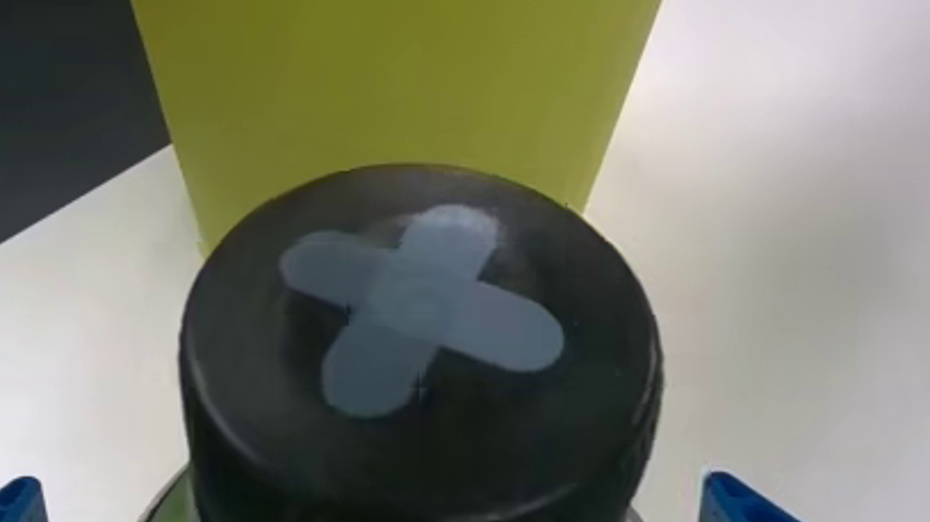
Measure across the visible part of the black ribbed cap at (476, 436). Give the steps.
Actual size: about 2.7 cm
Edges: (190, 436), (650, 436)
Size in pixels = 650 - 190 = 460 px
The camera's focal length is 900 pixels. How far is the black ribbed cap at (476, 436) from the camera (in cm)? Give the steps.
Depth = focal length * actual size / size in pixels = 900 * 2.7 / 460 = 5.3 cm
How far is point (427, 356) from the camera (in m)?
0.052
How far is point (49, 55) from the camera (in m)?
1.756
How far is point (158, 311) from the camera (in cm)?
32.9
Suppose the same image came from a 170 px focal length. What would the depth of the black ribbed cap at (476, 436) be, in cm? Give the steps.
Depth = focal length * actual size / size in pixels = 170 * 2.7 / 460 = 1.0 cm
